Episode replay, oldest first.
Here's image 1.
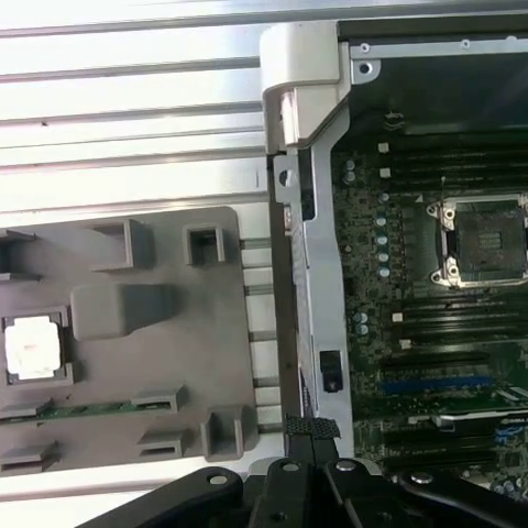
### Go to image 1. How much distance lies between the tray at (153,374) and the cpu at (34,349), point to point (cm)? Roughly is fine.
approximately 10cm

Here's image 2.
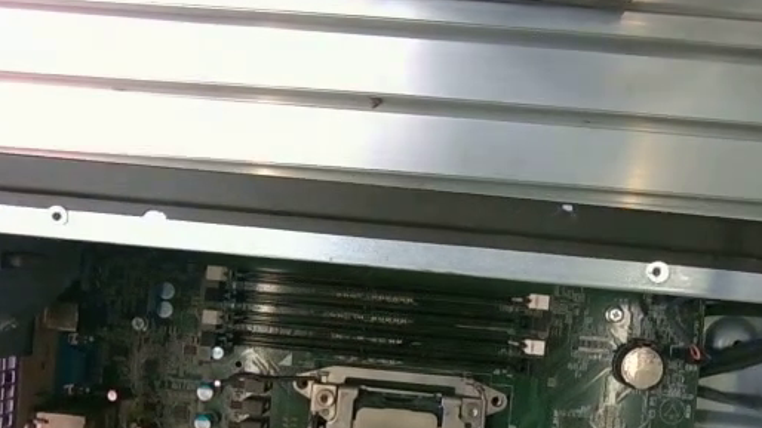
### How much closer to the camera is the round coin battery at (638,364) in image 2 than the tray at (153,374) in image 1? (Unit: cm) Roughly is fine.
9cm

